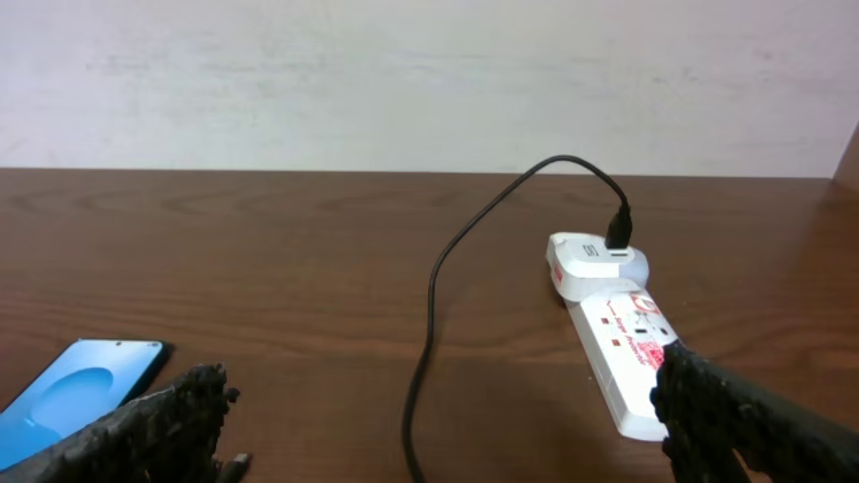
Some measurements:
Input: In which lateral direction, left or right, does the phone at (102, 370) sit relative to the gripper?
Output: left
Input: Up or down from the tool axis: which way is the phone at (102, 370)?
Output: down
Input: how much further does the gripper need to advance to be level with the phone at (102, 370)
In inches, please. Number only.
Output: 6.2
